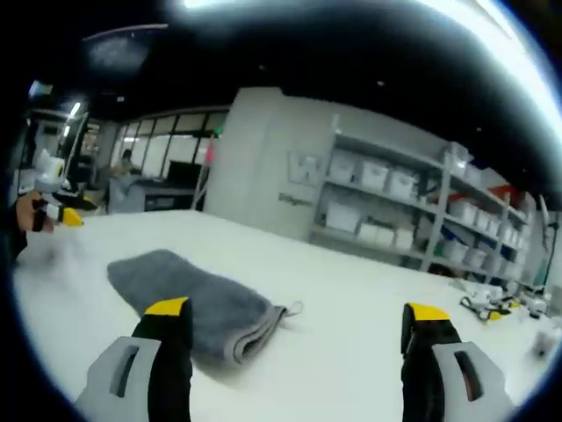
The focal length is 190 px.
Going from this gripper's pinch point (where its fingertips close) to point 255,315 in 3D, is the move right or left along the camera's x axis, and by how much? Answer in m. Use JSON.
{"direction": "left", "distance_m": 0.071}

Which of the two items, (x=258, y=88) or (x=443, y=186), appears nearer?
(x=443, y=186)

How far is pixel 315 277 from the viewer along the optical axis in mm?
549

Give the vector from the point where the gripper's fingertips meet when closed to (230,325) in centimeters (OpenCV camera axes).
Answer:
(-9.4, 8.5, 8.0)

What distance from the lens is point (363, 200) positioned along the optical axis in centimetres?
249.1

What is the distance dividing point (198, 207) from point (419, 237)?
3.454 meters

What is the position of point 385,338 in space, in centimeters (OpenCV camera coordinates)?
(18.3, 23.8, 28.3)

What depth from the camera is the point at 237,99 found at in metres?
2.522

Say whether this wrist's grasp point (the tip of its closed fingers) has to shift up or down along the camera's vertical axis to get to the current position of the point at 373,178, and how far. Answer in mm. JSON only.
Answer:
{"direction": "up", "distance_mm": 499}

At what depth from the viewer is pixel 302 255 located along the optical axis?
0.744 m

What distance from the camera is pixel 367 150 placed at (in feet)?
7.153

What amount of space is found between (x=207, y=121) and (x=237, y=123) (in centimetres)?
143.9

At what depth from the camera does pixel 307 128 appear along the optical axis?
2.558 meters

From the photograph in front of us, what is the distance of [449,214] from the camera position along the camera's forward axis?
6.616 feet

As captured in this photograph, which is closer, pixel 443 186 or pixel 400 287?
pixel 400 287

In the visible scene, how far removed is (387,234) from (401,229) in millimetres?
258

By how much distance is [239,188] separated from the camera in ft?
8.711

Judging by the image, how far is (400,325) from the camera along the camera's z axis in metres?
0.331

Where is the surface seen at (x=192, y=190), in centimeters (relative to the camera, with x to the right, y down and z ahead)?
(-152.0, -44.1, 250.8)

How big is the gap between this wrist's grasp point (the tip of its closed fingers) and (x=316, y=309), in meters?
0.280

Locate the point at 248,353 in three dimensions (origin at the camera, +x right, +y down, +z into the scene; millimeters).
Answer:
(-59, 174, 191)

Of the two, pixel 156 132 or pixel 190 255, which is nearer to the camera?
pixel 190 255

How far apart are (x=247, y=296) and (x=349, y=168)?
6.671 feet

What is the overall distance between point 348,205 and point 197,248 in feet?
7.547

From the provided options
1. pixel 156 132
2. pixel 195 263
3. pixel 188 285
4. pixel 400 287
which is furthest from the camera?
pixel 156 132

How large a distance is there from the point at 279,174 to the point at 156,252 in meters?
2.432

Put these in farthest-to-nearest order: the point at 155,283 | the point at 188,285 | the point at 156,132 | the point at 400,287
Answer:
the point at 156,132
the point at 400,287
the point at 188,285
the point at 155,283
